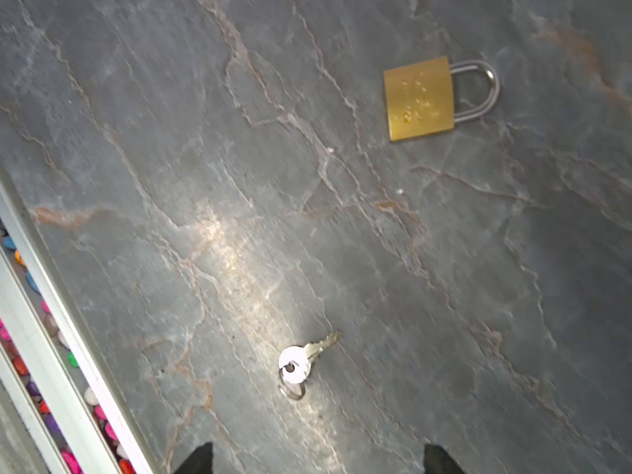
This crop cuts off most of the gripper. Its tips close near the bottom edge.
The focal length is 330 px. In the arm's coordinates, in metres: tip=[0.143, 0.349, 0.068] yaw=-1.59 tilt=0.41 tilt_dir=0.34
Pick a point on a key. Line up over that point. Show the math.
Key: at (298, 357)
Spot straight below the gripper: (332, 385)
Error right in the picture: about -0.016 m
Error up in the picture: about 0.012 m
Picture right, in the arm's axes = (cos(yaw), sin(yaw)) = (cos(-1.59), sin(-1.59)) = (-0.019, -1.000)
Picture up, in the arm's axes = (-sin(yaw), cos(yaw)) = (1.000, -0.019)
Move = error right * picture right + error up * picture up = -0.016 * (-0.019, -1.000) + 0.012 * (1.000, -0.019) = (0.012, 0.016) m
Goal = tip + move = (0.143, 0.349) + (0.012, 0.016) = (0.155, 0.365) m
Length of the move = sqrt(0.012^2 + 0.016^2) = 0.02000 m
Lined up to begin with (within 0.02 m)? 0.02000 >= 0.02, so no
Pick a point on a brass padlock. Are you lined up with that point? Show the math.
Brass padlock: at (420, 87)
Spot straight below the gripper: (332, 385)
Error right in the picture: about 0.034 m
Error up in the picture: about 0.115 m
Picture right, in the arm's axes = (cos(yaw), sin(yaw)) = (cos(-1.59), sin(-1.59)) = (-0.019, -1.000)
Picture up, in the arm's axes = (-sin(yaw), cos(yaw)) = (1.000, -0.019)
Move = error right * picture right + error up * picture up = 0.034 * (-0.019, -1.000) + 0.115 * (1.000, -0.019) = (0.114, -0.036) m
Goal = tip + move = (0.143, 0.349) + (0.114, -0.036) = (0.257, 0.313) m
Length of the move = sqrt(0.114^2 + (-0.036)^2) = 0.120 m
Lined up (within 0.02 m)? 0.120 >= 0.02, so no
